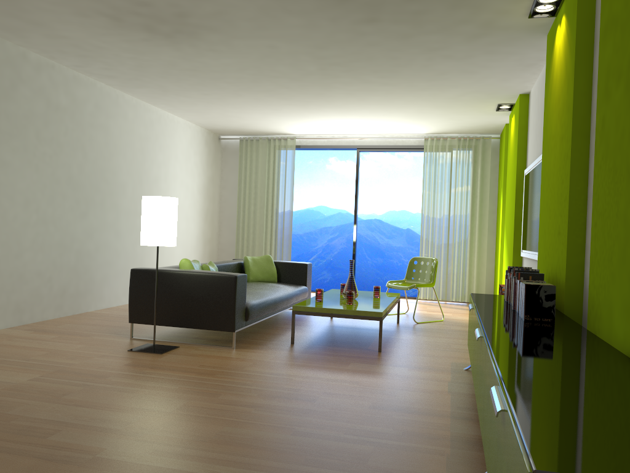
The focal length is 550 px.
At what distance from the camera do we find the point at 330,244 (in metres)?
15.3

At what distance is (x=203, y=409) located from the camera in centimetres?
303

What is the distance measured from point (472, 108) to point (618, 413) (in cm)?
592

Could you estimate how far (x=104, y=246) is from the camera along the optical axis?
6467 millimetres

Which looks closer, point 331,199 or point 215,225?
point 215,225

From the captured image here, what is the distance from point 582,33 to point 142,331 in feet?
14.2

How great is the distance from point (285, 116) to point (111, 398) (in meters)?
5.34

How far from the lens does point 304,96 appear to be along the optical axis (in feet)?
21.5

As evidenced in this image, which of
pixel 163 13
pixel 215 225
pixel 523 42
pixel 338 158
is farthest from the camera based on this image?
pixel 338 158

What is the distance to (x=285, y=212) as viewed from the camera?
361 inches

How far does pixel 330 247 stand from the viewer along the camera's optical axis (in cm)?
1525

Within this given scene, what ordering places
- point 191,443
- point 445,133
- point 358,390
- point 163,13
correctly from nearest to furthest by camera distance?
point 191,443, point 358,390, point 163,13, point 445,133

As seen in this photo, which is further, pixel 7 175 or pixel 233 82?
pixel 233 82

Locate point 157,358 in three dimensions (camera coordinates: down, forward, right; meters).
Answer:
(0.93, 4.17, -1.20)

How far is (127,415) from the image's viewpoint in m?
2.88

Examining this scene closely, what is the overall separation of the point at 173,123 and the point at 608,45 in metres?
6.42

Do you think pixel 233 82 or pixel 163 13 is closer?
pixel 163 13

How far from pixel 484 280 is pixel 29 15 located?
6783 mm

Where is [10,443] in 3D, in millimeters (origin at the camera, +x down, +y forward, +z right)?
(930, 2452, -1367)

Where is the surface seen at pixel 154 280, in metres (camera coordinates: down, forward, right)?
(0.38, 4.74, -1.39)

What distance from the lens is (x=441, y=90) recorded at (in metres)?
6.06

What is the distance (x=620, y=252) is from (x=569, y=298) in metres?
1.11

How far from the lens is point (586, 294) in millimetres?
3157
